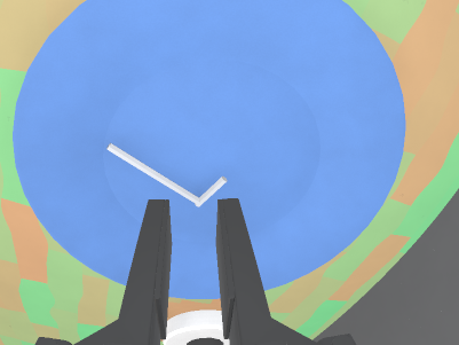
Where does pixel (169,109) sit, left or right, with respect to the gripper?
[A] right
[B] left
B
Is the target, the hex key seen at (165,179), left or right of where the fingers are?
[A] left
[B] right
A
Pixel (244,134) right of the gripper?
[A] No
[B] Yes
B
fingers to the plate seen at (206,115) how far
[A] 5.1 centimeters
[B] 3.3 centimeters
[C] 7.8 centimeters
C
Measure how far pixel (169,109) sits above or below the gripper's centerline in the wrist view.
up 1.4 centimeters
